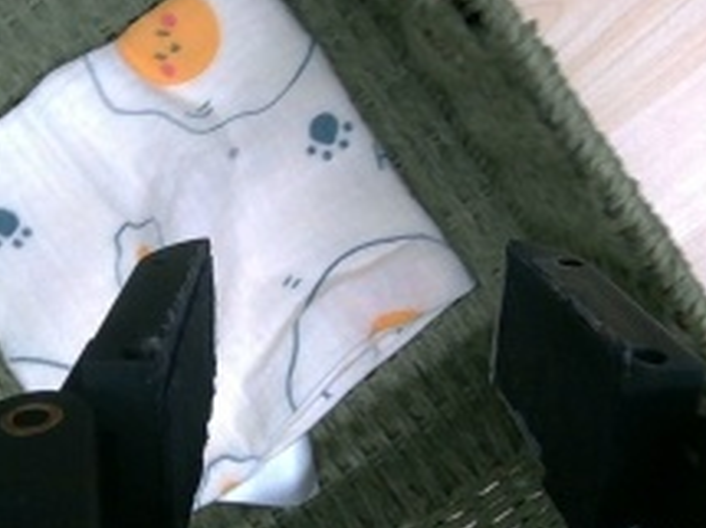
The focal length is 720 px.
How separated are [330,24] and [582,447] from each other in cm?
19.9

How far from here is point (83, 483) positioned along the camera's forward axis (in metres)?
0.06

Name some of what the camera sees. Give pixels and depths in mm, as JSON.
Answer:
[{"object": "printed white cloth", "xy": [208, 188], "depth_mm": 235}]

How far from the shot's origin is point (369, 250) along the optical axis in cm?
24.5

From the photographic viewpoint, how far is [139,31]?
0.23 m

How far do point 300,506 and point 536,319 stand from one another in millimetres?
201

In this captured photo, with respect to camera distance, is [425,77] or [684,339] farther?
[425,77]

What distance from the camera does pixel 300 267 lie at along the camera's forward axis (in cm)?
24.4

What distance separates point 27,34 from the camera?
0.24 metres

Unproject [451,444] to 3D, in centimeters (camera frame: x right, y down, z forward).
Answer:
(3.6, 6.7, 26.8)

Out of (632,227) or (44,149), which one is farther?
(44,149)

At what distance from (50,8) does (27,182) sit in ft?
0.21

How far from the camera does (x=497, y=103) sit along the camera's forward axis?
0.18 metres

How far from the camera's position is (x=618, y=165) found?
0.15 m

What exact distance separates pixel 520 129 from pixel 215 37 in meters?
0.11

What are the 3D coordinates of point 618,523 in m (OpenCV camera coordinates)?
(0.028, 0.028, 0.079)

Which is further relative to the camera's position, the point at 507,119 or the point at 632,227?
the point at 507,119

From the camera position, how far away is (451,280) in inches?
9.84
